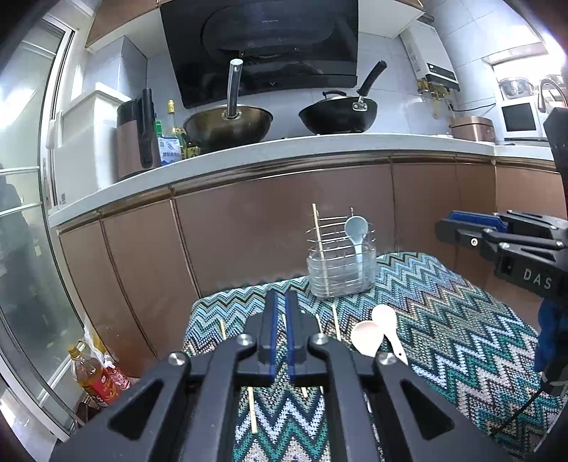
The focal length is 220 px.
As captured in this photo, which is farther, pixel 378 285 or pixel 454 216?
pixel 378 285

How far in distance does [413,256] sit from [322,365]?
544mm

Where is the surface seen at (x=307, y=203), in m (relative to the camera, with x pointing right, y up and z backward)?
(0.063, 0.084, -0.514)

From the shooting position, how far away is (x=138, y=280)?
52.4 cm

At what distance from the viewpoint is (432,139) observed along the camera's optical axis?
483 millimetres

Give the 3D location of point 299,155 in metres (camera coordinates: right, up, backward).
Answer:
(0.041, 0.192, -0.476)

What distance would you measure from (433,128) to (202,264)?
1.516 metres

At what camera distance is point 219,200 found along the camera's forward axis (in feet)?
1.615

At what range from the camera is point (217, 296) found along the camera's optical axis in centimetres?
51.8

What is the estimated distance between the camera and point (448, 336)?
0.239 m

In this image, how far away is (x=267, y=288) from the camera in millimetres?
520

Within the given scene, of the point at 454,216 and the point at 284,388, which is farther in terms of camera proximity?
the point at 284,388

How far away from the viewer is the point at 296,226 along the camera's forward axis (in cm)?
52.7

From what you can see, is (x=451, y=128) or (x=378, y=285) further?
(x=451, y=128)

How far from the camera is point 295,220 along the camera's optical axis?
0.523 meters

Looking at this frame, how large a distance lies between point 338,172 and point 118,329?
0.867 meters

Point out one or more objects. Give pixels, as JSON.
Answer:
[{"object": "clear utensil holder", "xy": [342, 270]}, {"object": "oil bottle", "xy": [94, 377]}]

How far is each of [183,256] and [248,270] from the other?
17.5cm
